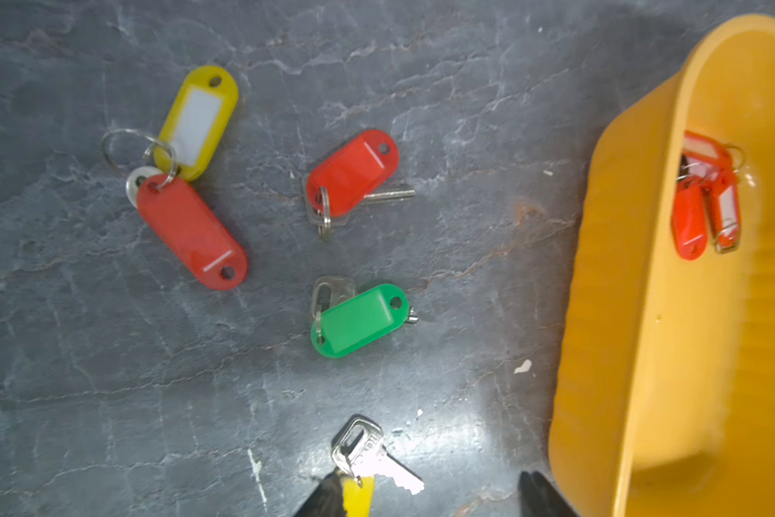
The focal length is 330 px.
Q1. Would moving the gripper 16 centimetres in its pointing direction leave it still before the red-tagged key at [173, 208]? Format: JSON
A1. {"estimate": false}

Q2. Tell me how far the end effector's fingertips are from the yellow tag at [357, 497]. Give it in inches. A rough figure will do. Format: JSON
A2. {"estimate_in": 4}

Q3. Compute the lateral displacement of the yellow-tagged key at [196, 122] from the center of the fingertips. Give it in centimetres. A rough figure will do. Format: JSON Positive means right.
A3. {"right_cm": -10}

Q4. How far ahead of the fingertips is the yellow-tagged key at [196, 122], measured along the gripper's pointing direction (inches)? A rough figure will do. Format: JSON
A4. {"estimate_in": 4}

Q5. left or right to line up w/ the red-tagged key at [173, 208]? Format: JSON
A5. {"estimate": "left"}

